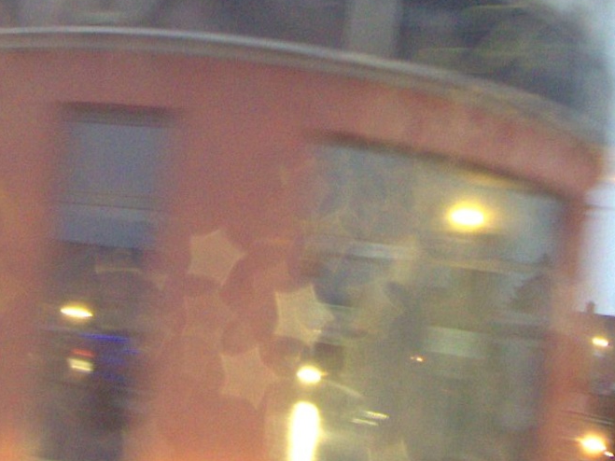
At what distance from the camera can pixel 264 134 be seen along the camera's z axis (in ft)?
23.3

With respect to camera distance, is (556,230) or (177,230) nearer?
(177,230)

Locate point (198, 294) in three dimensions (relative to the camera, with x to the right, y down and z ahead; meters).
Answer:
(-0.83, 0.46, 6.93)

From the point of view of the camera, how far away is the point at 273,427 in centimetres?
692

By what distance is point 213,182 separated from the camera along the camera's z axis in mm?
7011

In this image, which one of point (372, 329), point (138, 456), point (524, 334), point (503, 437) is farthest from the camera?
point (372, 329)

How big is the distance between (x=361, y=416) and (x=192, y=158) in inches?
149

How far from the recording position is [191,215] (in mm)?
6984

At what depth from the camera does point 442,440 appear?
9473 millimetres

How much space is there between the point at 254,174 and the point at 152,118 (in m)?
0.92

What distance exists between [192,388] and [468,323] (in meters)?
3.70

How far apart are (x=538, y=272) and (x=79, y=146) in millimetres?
4236

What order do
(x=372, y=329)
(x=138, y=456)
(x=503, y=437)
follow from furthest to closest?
(x=372, y=329) > (x=503, y=437) > (x=138, y=456)

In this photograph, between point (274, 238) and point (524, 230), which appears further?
point (524, 230)

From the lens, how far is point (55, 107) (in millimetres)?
7218

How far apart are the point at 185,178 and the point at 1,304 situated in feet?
5.85

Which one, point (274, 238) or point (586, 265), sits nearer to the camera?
point (274, 238)

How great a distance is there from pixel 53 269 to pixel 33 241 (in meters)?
0.26

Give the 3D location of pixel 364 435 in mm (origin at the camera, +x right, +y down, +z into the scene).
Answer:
(597, 2065, 9617)

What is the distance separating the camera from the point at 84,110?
728 centimetres

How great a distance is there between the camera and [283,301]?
703cm

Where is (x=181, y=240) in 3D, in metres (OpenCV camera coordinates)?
(-0.95, 0.07, 6.96)

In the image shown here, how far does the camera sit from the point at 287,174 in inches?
280
